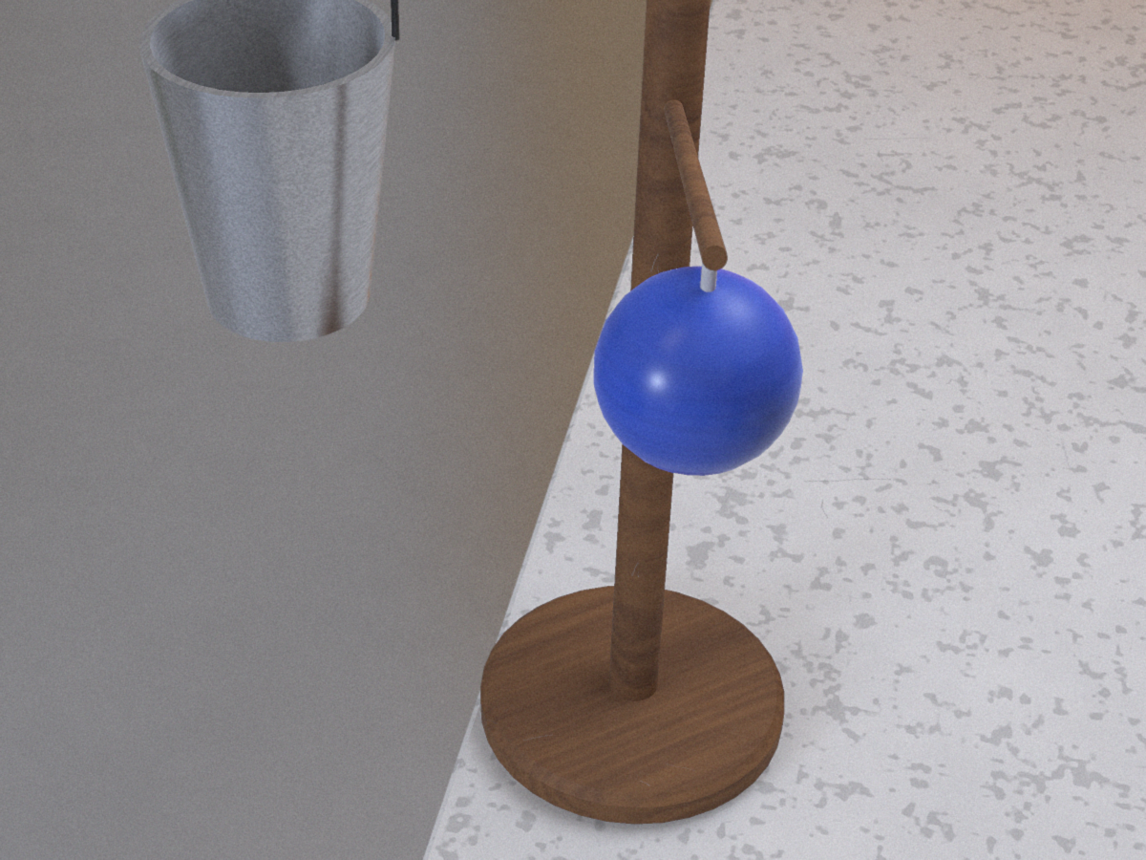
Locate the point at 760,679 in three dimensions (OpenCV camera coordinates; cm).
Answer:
(6.4, 8.5, 65.2)

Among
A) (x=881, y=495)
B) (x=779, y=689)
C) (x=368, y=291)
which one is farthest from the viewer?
(x=881, y=495)

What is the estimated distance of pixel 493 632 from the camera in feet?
5.220

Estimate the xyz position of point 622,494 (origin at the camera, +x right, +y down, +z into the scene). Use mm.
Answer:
(15, 20, 593)

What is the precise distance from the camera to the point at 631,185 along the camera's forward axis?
2.152 metres

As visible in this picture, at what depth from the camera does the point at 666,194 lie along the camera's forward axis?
52.1cm

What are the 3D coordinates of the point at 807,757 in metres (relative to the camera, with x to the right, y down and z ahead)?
(0.078, 0.109, 0.644)

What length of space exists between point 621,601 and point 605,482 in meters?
0.140

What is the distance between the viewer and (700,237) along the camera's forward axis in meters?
0.376

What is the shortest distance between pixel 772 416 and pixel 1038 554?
1.230 ft

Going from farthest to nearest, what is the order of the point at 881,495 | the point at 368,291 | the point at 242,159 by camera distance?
the point at 881,495, the point at 368,291, the point at 242,159

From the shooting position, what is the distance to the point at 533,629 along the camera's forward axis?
668 millimetres

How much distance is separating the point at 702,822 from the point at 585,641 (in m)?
0.078

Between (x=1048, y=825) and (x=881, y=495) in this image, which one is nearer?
(x=1048, y=825)

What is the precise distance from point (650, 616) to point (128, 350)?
1353mm

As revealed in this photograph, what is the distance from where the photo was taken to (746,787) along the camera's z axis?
628 millimetres

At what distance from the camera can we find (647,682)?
0.639 m

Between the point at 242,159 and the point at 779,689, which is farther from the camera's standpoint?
the point at 779,689

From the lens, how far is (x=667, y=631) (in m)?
0.669

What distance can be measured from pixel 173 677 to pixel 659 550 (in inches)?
39.86

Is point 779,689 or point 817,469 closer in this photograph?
point 779,689

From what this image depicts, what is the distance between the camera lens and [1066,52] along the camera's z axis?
41.39 inches

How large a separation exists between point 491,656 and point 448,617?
950 millimetres
